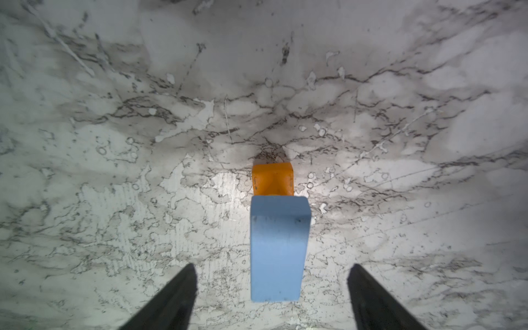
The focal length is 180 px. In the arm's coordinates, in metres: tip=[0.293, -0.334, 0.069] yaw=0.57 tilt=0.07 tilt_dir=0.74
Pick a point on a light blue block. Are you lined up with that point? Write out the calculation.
Light blue block: at (281, 214)
Spot straight below the gripper: (269, 269)
Error right in the image: about 0.005 m
Error up in the image: about 0.032 m
Image right, in the arm's axes = (cos(yaw), sin(yaw)) = (cos(0.57), sin(0.57)) = (0.842, 0.540)
Image up, in the arm's axes = (-sin(yaw), cos(yaw)) = (-0.540, 0.842)
Move = error right * image right + error up * image up = 0.005 * (0.842, 0.540) + 0.032 * (-0.540, 0.842) = (-0.013, 0.030) m
Goal = tip + move = (0.293, -0.334) + (-0.013, 0.030) = (0.280, -0.304) m
Length of the move = sqrt((-0.013)^2 + 0.030^2) = 0.033 m
Lined up (within 0.02 m)? 0.033 >= 0.02, so no
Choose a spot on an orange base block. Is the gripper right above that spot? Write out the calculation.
Orange base block: at (272, 176)
Spot straight below the gripper: (269, 269)
Error right in the image: about 0.005 m
Error up in the image: about 0.026 m
Image right, in the arm's axes = (cos(yaw), sin(yaw)) = (cos(0.57), sin(0.57)) = (0.842, 0.540)
Image up, in the arm's axes = (-sin(yaw), cos(yaw)) = (-0.540, 0.842)
Move = error right * image right + error up * image up = 0.005 * (0.842, 0.540) + 0.026 * (-0.540, 0.842) = (-0.010, 0.025) m
Goal = tip + move = (0.293, -0.334) + (-0.010, 0.025) = (0.283, -0.309) m
Length of the move = sqrt((-0.010)^2 + 0.025^2) = 0.027 m
Lined up (within 0.02 m)? 0.027 >= 0.02, so no
